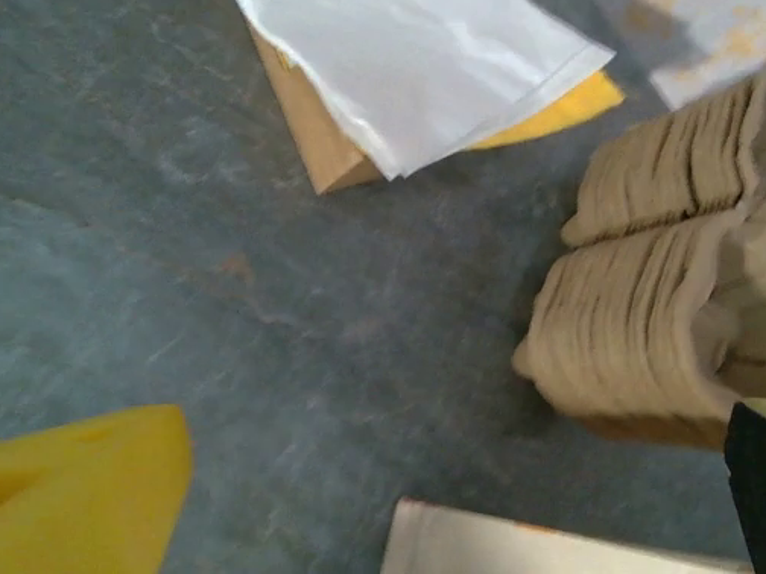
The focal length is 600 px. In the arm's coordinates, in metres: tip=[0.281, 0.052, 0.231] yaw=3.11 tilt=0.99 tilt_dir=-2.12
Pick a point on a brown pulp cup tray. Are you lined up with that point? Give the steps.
Brown pulp cup tray: pixel (696, 286)
Spot straight below the gripper: (155, 437)
Offset right in the picture ≈ 0.189 m
Offset up in the picture ≈ 0.064 m
Picture right, in the arm's axes = (cos(yaw), sin(yaw)) = (cos(3.11), sin(3.11)) = (-1.000, 0.032)
Picture up, in the arm's axes = (-sin(yaw), cos(yaw)) = (-0.032, -1.000)
Move = offset right × picture right + offset up × picture up = 0.189 × (-1.000, 0.032) + 0.064 × (-0.032, -1.000) = (-0.191, -0.058) m
Goal = tip + move = (0.281, 0.052) + (-0.191, -0.058) = (0.090, -0.006) m
Distance to move = √((-0.191)² + (-0.058)²) = 0.200 m
Lined up (within 0.02 m)? 0.200 ≥ 0.02, so no
